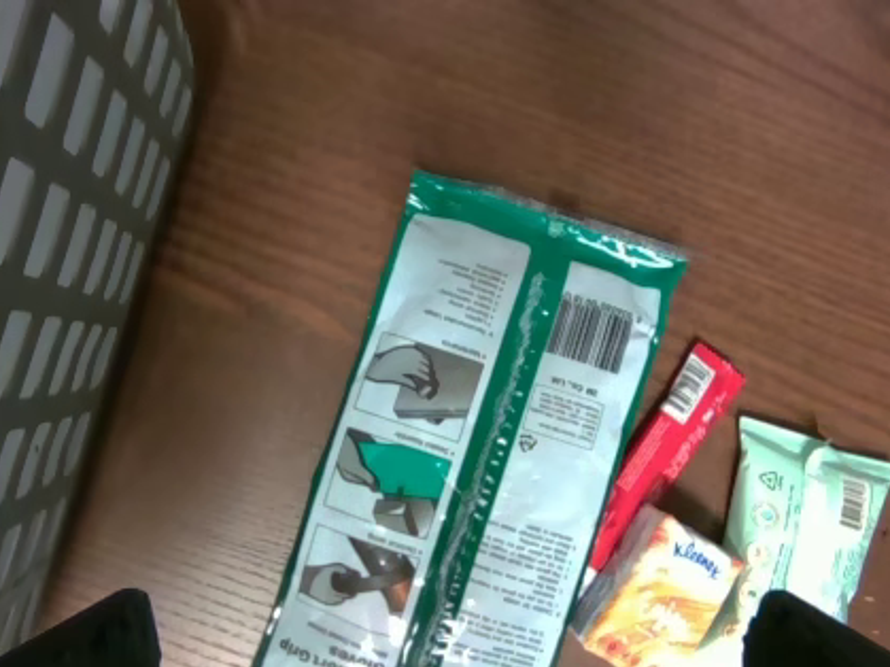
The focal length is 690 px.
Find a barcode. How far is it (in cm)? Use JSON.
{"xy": [593, 330], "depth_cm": 32.8}
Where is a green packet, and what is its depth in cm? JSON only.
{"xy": [517, 319], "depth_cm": 32.6}
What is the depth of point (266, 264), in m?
0.34
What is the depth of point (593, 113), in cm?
34.9
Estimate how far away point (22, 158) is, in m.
0.17
